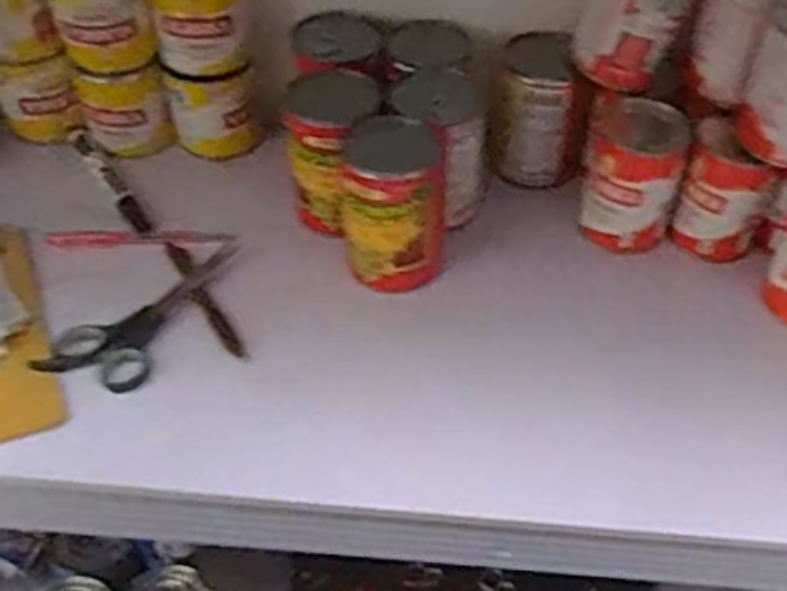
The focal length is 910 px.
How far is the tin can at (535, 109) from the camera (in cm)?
78.0
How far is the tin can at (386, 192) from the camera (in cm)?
68.2
